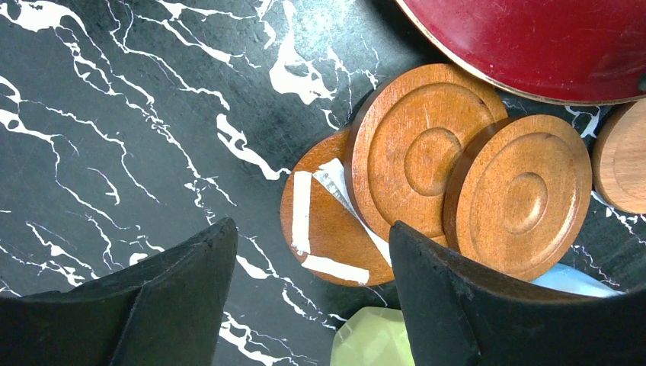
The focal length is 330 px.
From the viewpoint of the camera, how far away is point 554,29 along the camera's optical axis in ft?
0.626

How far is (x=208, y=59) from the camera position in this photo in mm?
187

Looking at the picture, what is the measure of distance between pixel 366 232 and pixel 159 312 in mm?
154

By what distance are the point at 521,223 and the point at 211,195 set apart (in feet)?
0.655

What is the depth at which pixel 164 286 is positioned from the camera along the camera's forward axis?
0.080m

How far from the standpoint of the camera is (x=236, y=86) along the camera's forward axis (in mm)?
192

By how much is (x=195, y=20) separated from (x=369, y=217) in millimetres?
145

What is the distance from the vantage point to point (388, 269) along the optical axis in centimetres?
22.4

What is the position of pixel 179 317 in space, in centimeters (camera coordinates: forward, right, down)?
(8.8, -3.7, 3.6)

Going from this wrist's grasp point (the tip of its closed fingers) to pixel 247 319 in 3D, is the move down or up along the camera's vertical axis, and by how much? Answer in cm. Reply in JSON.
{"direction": "down", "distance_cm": 8.0}

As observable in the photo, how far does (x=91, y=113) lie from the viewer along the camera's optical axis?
19.0 cm

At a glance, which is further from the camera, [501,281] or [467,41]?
[467,41]

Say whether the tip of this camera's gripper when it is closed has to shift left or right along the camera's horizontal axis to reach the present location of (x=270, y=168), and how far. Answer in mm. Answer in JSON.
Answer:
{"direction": "left", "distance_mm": 27}

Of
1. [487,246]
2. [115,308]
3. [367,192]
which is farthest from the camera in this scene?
[487,246]

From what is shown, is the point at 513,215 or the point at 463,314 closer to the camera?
the point at 463,314

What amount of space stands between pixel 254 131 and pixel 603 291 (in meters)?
0.236

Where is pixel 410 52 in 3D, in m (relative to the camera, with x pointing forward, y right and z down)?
(0.193, 0.055, -0.078)

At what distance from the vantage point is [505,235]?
205 millimetres

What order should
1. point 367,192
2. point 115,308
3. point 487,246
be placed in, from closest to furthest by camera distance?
point 115,308
point 367,192
point 487,246

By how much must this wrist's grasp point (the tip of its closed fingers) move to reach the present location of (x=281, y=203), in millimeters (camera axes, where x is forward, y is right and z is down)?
(54, -20, -7)

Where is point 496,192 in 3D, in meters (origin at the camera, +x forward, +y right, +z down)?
(0.195, 0.107, 0.004)

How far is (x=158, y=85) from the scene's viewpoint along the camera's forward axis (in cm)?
18.9

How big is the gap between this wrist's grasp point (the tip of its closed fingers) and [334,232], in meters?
0.065

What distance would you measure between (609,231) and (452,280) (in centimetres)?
24.2

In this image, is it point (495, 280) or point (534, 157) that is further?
point (534, 157)

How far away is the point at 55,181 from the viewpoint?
0.201m

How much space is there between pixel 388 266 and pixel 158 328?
171 millimetres
